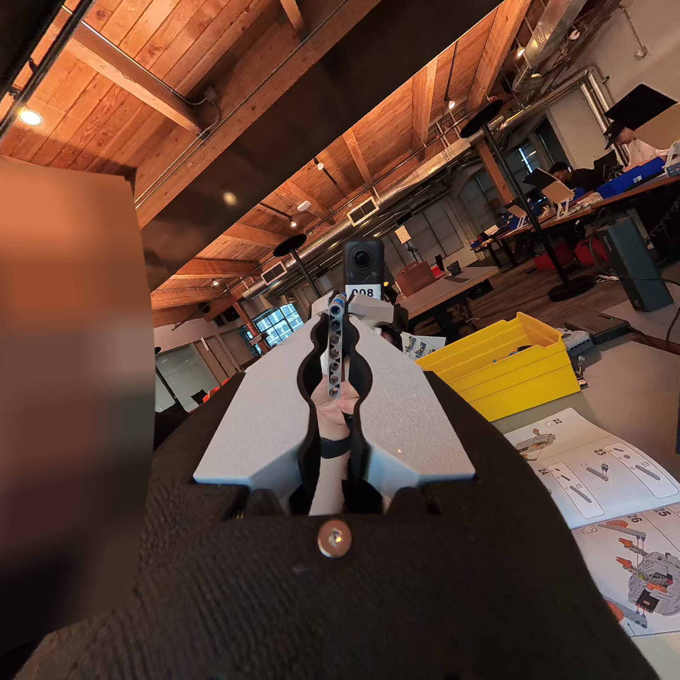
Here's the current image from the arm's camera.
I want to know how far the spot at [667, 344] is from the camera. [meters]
0.44
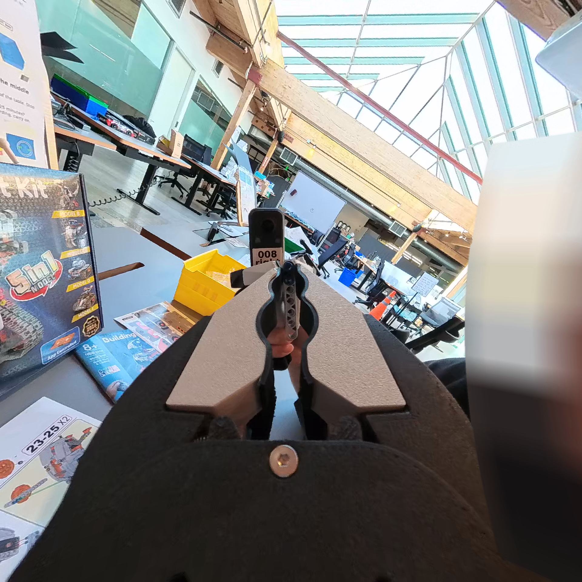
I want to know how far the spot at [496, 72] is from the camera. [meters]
4.55
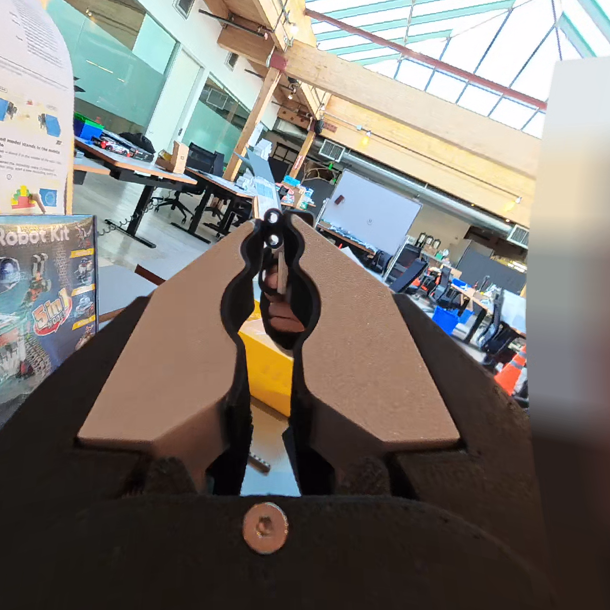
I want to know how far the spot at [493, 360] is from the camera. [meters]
4.82
